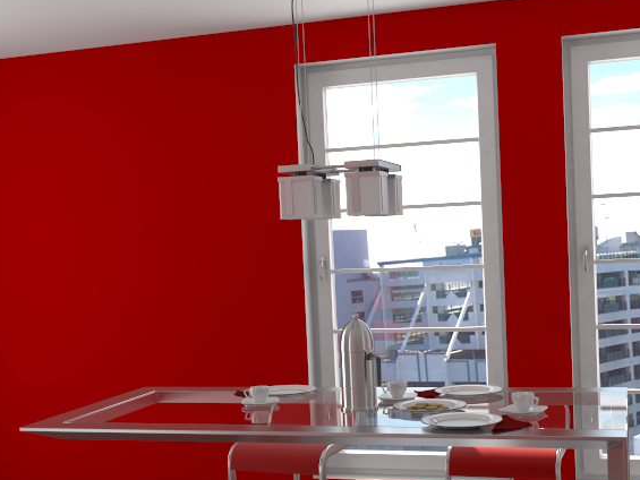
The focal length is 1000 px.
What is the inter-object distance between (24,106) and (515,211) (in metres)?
2.73

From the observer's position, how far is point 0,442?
563 centimetres

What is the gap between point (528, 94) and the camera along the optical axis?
476 centimetres

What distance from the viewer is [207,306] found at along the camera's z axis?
5.24 m

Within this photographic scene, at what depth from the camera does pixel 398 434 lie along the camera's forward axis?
8.46 ft

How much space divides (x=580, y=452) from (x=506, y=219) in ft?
3.88

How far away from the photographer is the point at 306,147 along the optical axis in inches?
205

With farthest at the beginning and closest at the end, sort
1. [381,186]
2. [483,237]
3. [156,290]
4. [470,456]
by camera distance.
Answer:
[156,290]
[483,237]
[470,456]
[381,186]

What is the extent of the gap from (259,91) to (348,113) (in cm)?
46

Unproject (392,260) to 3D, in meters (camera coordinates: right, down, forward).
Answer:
(0.37, 0.11, 5.08)

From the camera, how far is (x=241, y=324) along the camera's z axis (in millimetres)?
5193

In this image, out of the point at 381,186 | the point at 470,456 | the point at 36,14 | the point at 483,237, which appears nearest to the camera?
the point at 381,186

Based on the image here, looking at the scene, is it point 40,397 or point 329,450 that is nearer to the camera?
point 329,450

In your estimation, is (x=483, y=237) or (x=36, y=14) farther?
(x=483, y=237)

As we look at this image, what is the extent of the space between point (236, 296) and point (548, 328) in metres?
1.59

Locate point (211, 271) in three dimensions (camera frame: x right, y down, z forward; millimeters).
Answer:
(-568, 164, 5237)

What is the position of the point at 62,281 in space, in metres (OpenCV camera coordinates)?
(-1.41, 0.23, 5.50)

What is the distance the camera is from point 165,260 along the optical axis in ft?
17.4

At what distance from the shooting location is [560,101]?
4.72 m

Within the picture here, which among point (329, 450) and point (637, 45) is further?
point (637, 45)

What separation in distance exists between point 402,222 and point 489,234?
1.45ft

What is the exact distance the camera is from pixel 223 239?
521 centimetres

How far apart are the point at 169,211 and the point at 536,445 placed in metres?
3.15
